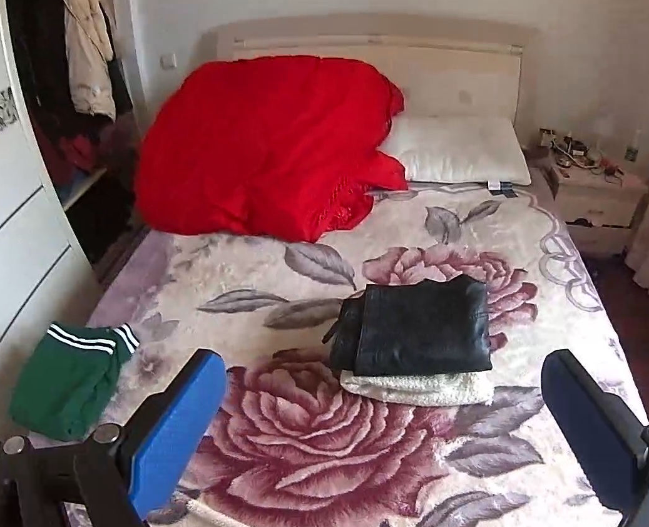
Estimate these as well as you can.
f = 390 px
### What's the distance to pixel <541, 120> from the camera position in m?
1.53 meters

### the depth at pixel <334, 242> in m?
1.14 meters

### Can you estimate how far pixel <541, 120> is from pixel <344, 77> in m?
0.97 meters

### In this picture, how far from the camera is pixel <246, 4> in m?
1.48 meters

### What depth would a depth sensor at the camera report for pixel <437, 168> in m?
1.34 meters

